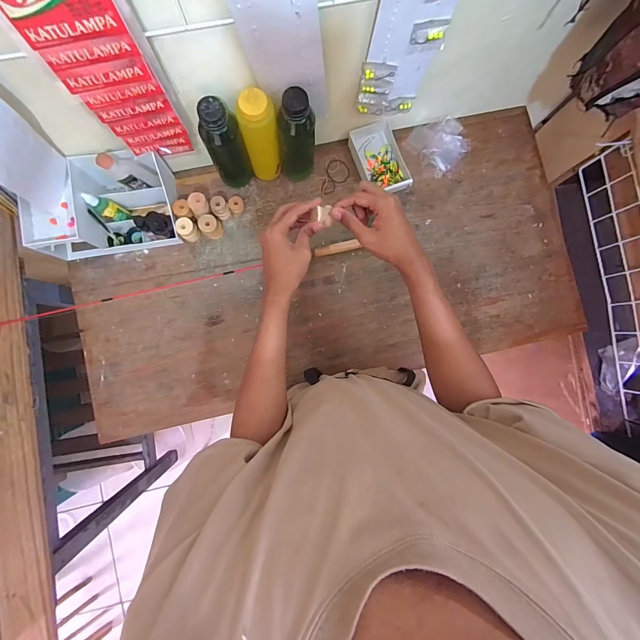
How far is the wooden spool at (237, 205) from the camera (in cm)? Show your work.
Endpoints: (236, 195), (236, 215)
Physical size ≈ 4.1 cm
Size in pixels = 215 - 195 = 20 px
Focal length ≈ 330 px
Depth = focal length * physical size / size in pixels = 330 * 4.1 / 20 = 67.6 cm
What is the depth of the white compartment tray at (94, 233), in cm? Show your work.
Endpoints: (18, 217), (176, 192)
Physical size ≈ 29.3 cm
Size in pixels = sqrt((176 - 18)^2 + (217 - 192)^2) = 160 px
Depth = focal length * physical size / size in pixels = 330 * 29.3 / 160 = 60.4 cm
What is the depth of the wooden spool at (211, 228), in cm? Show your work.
Endpoints: (210, 214), (210, 239)
Physical size ≈ 4.9 cm
Size in pixels = 239 - 214 = 25 px
Depth = focal length * physical size / size in pixels = 330 * 4.9 / 25 = 64.7 cm
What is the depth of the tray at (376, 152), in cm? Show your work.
Endpoints: (364, 126), (393, 192)
Physical size ≈ 14.8 cm
Size in pixels = sqrt((393 - 364)^2 + (192 - 126)^2) = 72 px
Depth = focal length * physical size / size in pixels = 330 * 14.8 / 72 = 67.8 cm
